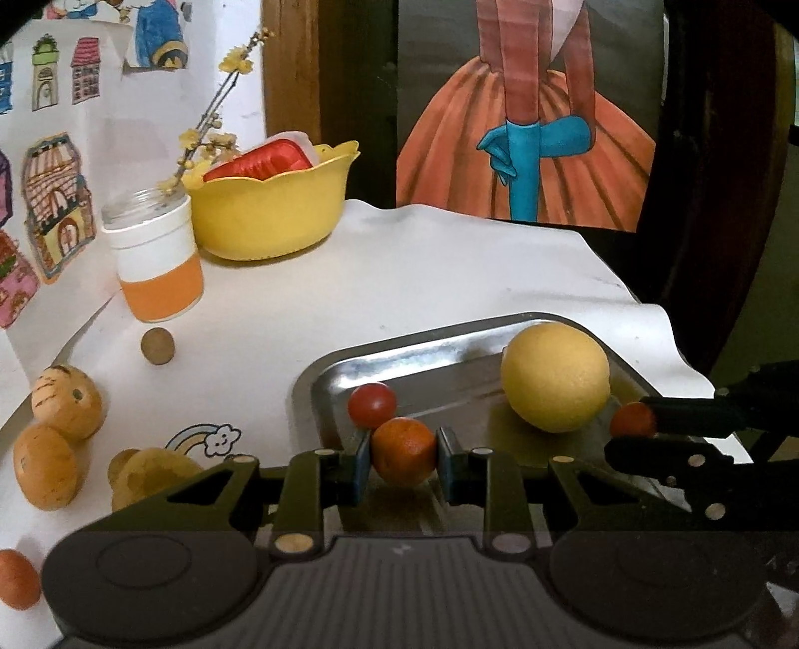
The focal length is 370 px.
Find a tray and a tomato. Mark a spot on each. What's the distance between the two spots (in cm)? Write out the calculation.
Tray: at (450, 345), depth ≈ 23.7 cm
Tomato: at (372, 405), depth ≈ 18.5 cm
Difference in the image plane ≈ 5.5 cm
Depth difference = 23.7 - 18.5 = 5.2 cm
Distance = √(difference in the image plane² + depth difference²) = √(5.5² + 5.2²) = 7.6 cm
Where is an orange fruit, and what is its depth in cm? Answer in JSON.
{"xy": [404, 457], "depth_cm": 13.5}
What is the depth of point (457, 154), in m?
0.655
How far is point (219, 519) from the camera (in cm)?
6.3
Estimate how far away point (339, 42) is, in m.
0.457
